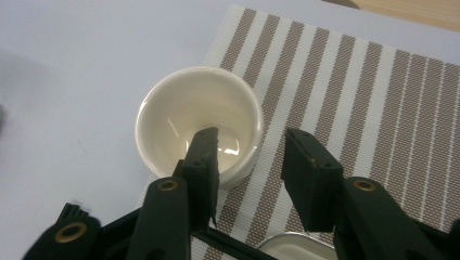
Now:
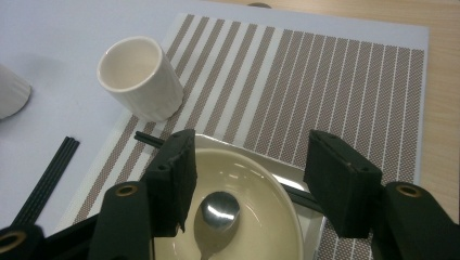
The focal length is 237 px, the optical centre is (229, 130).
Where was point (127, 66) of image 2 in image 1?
[178, 110]
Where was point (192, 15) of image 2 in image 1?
[253, 11]
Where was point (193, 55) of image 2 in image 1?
[261, 78]
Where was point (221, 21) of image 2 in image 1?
[299, 25]
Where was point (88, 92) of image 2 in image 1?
[96, 125]
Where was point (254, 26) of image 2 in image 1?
[350, 39]
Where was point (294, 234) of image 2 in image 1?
out of view
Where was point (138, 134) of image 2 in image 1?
hidden
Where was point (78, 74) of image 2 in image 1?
[78, 91]
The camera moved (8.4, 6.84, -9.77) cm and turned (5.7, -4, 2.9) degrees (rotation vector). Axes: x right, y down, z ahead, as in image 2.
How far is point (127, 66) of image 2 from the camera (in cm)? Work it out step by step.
Match in image 1: (178, 110)
Lens distortion: small
Without the rotation = (178, 110) rotated by (-5.7, 4, -2.9) degrees = (195, 136)
Disparity in y = 136 - 66 = 70 px
Pixels from centre = 136 - 130 = 6 px
Depth = (focal length · move down - pixels from centre · move ahead) / disparity = (237 · 6.84 - 6 · (-9.77)) / 70 = (1621.08 - (-58.62)) / 70 = 1679.7 / 70 = 24.0 cm
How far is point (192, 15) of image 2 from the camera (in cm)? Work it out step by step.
Match in image 1: (253, 11)
Lens distortion: small
Without the rotation = (253, 11) rotated by (-5.7, 4, -2.9) degrees = (263, 37)
Disparity in x = 263 - 192 = 71 px
Pixels from centre = 263 - 229 = 34 px
Depth = (focal length · move right - pixels from centre · move ahead) / disparity = (237 · 8.4 - 34 · (-9.77)) / 71 = (1990.8 - (-332.18)) / 71 = 2322.98 / 71 = 32.7 cm
